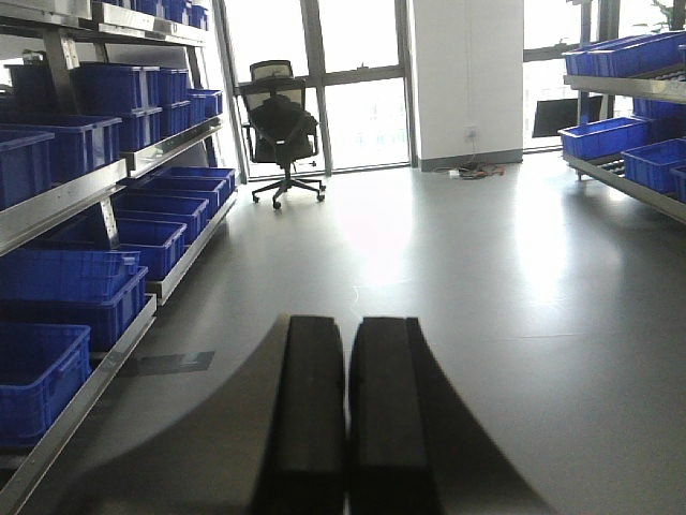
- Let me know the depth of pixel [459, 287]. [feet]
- 7.9 feet
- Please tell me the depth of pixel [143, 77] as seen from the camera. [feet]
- 7.1 feet
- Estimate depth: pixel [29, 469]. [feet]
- 4.0 feet
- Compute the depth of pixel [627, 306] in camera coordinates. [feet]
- 6.8 feet
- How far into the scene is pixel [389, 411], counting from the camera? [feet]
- 0.3 feet
